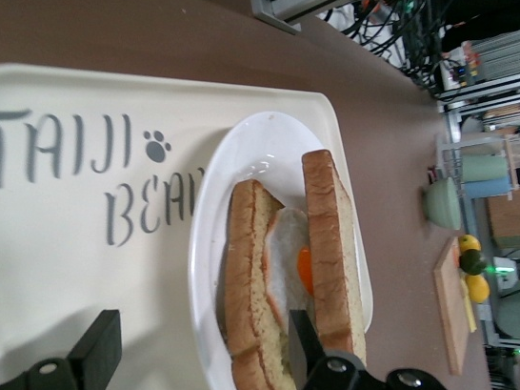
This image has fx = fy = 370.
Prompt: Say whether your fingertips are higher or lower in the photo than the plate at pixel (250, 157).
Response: The fingertips are lower in the photo.

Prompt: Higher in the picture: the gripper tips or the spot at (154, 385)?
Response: The gripper tips are higher in the picture.

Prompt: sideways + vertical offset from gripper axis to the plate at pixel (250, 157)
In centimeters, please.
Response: You'd move 2.6 centimeters right and 7.2 centimeters up.

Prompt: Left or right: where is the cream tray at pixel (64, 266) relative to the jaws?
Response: Looks like left.

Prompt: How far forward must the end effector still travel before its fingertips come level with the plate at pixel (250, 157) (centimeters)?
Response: Roughly 10.1 centimeters ahead of the tips.

